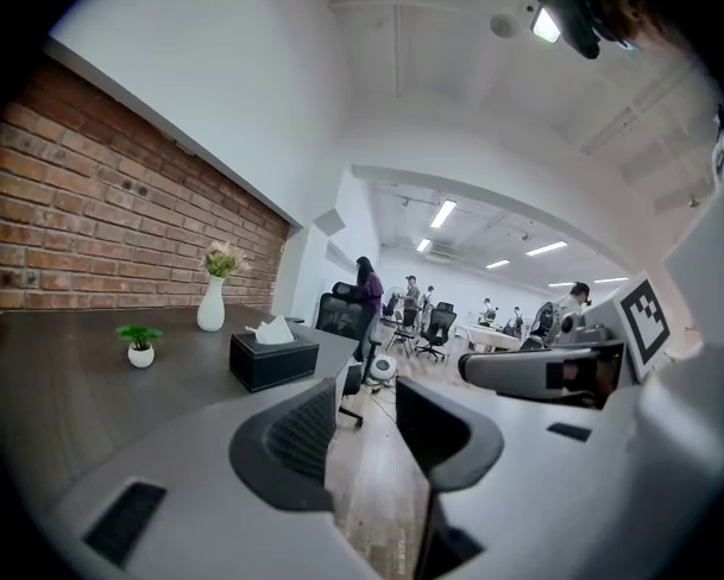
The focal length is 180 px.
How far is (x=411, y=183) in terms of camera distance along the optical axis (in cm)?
149.6

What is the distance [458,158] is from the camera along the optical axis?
1.259 metres

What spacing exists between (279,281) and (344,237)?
3.953 feet

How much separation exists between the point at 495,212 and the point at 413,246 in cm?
217.6

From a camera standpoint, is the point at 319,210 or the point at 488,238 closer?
the point at 319,210

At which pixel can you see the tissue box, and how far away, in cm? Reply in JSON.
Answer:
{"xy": [274, 357], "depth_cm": 35.5}

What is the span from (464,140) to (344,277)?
8.750ft

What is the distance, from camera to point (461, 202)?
2.784m

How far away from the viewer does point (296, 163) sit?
101.0 cm

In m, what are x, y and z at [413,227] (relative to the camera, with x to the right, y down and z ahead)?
(1.271, -1.569, 4.250)

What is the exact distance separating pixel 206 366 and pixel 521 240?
4.792 metres

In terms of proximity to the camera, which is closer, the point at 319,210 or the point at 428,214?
the point at 319,210

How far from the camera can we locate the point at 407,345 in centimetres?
363.5

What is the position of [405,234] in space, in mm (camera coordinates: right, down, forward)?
(1154, -1466, 4534)

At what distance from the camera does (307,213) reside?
4.378 ft

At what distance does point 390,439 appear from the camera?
1.048 meters

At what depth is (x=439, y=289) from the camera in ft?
14.189

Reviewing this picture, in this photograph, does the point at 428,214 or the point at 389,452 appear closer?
the point at 389,452
